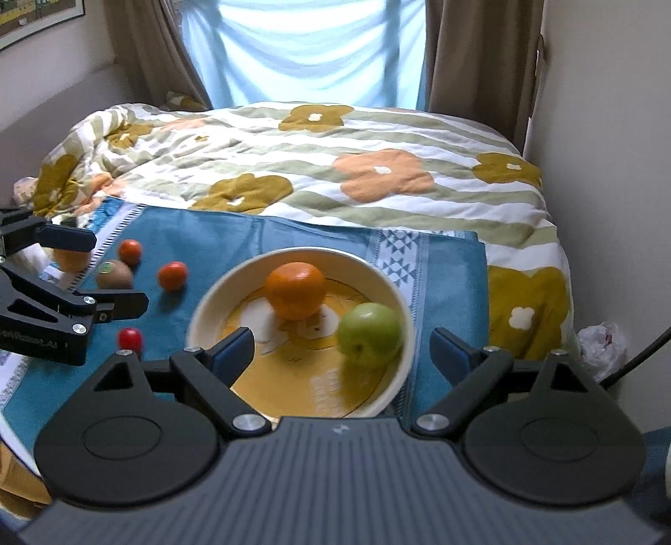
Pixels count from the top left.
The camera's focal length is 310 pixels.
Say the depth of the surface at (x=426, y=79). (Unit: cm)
It's about 123.4 cm away.

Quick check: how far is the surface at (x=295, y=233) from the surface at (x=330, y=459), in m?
Best guess: 0.364 m.

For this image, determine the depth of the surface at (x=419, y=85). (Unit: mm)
It's 1312 mm away.

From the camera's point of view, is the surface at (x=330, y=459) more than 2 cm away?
yes

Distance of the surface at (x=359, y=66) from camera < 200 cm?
yes

